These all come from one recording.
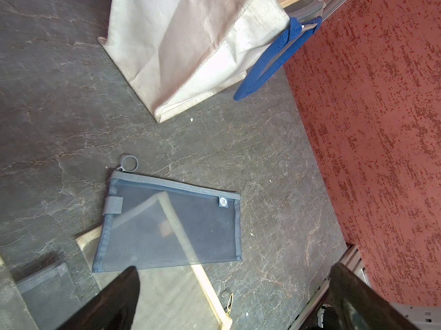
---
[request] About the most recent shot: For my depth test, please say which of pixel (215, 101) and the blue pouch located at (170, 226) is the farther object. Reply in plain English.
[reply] Of pixel (215, 101) and the blue pouch located at (170, 226), the one farther from the camera is pixel (215, 101).
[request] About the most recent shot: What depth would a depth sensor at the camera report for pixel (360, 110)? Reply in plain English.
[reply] The image puts pixel (360, 110) at a depth of 57.9 cm.
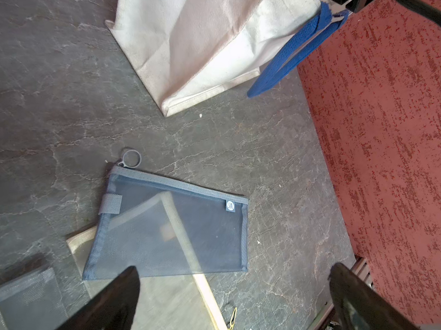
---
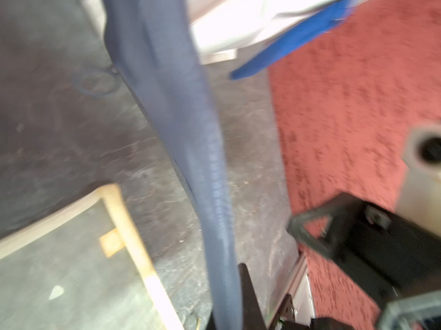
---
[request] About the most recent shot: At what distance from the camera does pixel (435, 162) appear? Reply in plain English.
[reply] By my estimate, pixel (435, 162) is 12.4 cm from the camera.
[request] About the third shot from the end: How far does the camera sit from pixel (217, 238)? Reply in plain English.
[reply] The camera sees pixel (217, 238) at a depth of 34.3 cm.
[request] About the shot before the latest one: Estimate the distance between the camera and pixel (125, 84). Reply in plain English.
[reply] In camera coordinates, pixel (125, 84) has a depth of 29.2 cm.
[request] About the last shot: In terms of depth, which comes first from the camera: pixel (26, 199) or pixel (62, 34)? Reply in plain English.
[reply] Between pixel (26, 199) and pixel (62, 34), the one closer to the camera is pixel (26, 199).
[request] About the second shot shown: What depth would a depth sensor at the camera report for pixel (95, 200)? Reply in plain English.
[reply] Seen from the camera, pixel (95, 200) lies at a depth of 23.6 cm.
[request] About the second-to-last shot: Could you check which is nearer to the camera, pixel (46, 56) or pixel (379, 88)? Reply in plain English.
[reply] Between pixel (46, 56) and pixel (379, 88), the one more in the foreground is pixel (46, 56).
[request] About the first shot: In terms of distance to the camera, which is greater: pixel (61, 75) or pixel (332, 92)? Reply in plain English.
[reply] Between pixel (61, 75) and pixel (332, 92), the object deeper in the scene is pixel (332, 92).
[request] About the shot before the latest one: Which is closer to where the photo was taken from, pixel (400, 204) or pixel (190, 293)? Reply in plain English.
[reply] Of pixel (400, 204) and pixel (190, 293), the one in front from the camera's view is pixel (190, 293).
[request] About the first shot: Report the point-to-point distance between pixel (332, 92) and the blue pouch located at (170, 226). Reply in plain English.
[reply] The distance separating pixel (332, 92) and the blue pouch located at (170, 226) is roughly 65.3 cm.
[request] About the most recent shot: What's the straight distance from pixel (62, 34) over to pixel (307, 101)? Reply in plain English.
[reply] Pixel (307, 101) lies at a distance from pixel (62, 34) of about 64.8 cm.
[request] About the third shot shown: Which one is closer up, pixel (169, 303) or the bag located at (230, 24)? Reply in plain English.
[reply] Between pixel (169, 303) and the bag located at (230, 24), the lens is nearest to the bag located at (230, 24).
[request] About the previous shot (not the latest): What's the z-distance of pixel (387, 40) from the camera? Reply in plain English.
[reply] From where the picture was taken, pixel (387, 40) is about 51.0 cm away.
